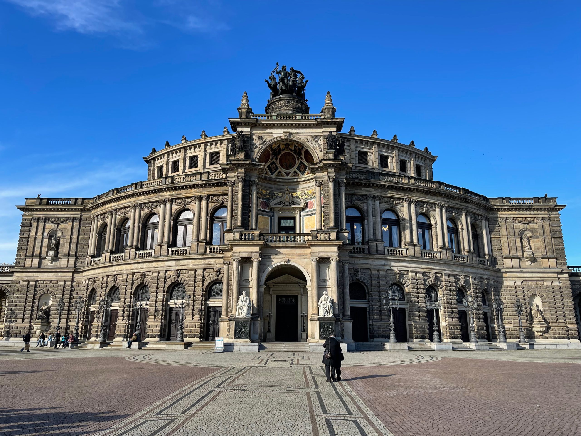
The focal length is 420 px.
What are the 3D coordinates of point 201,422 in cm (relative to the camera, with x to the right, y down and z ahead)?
(-201, 461, 935)

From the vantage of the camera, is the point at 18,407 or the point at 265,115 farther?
the point at 265,115

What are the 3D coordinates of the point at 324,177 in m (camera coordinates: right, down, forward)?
(3.06, -3.60, 36.94)

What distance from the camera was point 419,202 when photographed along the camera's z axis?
145 feet

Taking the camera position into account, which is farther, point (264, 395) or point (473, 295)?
point (473, 295)

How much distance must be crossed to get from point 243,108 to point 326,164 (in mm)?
9732

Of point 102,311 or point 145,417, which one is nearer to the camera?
point 145,417

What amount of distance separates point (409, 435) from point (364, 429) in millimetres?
957

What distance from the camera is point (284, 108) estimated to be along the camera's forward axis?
44688 millimetres

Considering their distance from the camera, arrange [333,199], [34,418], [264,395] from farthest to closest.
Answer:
1. [333,199]
2. [264,395]
3. [34,418]

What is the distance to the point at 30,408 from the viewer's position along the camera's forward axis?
10.6 meters

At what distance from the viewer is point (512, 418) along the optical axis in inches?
396

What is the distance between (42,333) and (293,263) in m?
30.0

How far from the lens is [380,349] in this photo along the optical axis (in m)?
34.6

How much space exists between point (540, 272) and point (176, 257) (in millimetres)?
40639

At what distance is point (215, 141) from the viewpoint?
1881 inches

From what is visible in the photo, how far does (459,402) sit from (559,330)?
42561 mm

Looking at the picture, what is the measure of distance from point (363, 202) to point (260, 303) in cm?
1566

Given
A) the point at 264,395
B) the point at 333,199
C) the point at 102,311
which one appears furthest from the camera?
the point at 102,311

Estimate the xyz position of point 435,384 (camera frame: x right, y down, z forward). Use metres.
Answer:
(5.30, 6.08, 15.20)

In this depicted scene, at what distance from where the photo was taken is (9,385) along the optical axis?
47.0 ft

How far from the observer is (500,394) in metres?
13.3

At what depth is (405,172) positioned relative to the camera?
164ft
